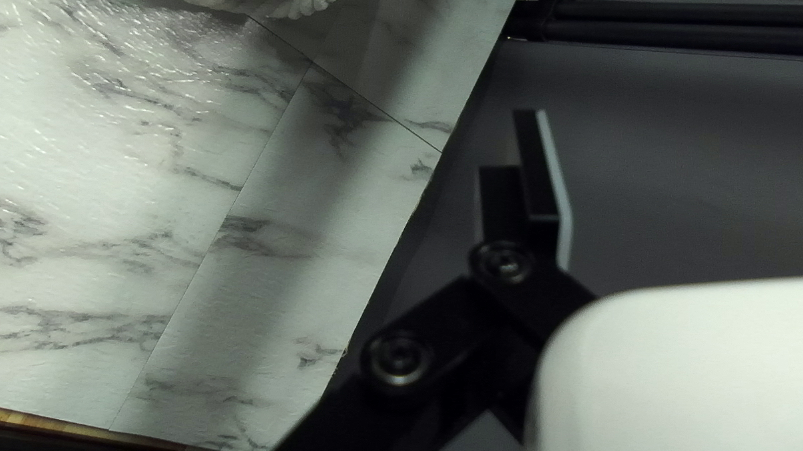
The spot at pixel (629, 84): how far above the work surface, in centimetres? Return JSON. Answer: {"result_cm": 12.9}
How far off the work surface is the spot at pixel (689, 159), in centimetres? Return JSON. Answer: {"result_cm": 19.6}
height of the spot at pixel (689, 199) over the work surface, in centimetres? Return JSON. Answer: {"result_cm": 20.6}
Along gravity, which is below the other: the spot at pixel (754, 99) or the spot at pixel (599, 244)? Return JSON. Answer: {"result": "spot at pixel (599, 244)"}
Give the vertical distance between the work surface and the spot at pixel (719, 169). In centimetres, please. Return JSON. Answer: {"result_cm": 21.9}
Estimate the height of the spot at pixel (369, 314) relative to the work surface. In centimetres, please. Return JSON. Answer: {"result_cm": 0.0}
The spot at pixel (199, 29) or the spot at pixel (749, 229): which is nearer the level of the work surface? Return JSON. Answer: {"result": "spot at pixel (199, 29)"}
